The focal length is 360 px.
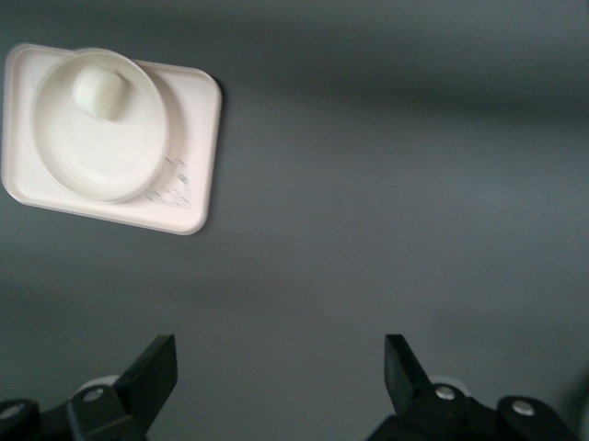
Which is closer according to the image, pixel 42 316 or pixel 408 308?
pixel 408 308

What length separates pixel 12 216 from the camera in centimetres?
53.4

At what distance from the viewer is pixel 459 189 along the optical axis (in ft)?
1.52

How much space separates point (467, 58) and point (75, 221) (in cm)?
58.5

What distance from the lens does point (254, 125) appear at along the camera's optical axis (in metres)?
0.48

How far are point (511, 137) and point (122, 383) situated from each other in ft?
1.62

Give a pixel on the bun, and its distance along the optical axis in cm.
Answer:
[101, 94], 47.1 cm

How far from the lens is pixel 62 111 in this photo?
0.50 meters

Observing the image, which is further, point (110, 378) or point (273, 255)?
point (110, 378)

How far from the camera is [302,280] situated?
500 mm

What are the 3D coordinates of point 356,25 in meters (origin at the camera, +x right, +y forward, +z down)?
(0.076, 0.449, -0.250)

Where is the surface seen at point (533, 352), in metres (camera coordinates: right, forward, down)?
(0.322, 0.479, 0.178)

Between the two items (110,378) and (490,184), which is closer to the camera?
(490,184)

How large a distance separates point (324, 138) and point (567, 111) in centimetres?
30.2

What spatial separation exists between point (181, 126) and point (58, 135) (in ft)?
0.61

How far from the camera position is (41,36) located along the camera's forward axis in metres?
0.50

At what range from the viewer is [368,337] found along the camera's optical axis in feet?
1.64

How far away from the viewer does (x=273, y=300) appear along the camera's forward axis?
0.51m
